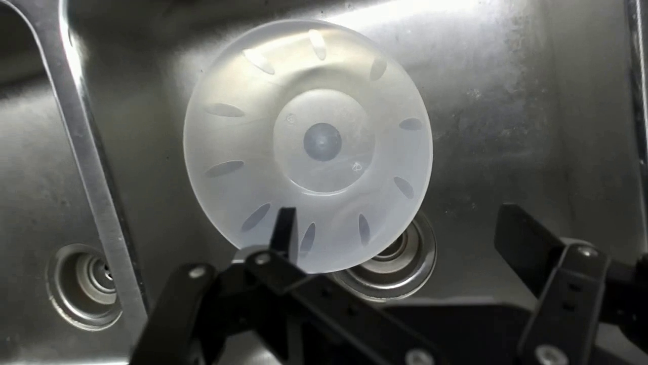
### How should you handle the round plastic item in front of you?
Grip it gently by its rim, since it looks like thin plastic that could flex or slip.

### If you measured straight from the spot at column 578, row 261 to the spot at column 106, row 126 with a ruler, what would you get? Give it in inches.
11.9 inches

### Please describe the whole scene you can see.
I'm looking down into a metal sink with two basins separated by a divider, each with a round drain. A translucent, whitish round plastic item with elongated marks around its side sits in the larger basin, partly covering the drain. My black gripper fingers are visible along the bottom of the view.

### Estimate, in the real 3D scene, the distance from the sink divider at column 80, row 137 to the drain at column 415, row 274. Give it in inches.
12.2 inches

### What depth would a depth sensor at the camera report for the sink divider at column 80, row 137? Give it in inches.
10.9 inches

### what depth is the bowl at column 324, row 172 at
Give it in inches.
13.0 inches

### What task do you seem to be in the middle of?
I seem to be reaching into a sink, perhaps to pick up or move the round translucent plastic item there.

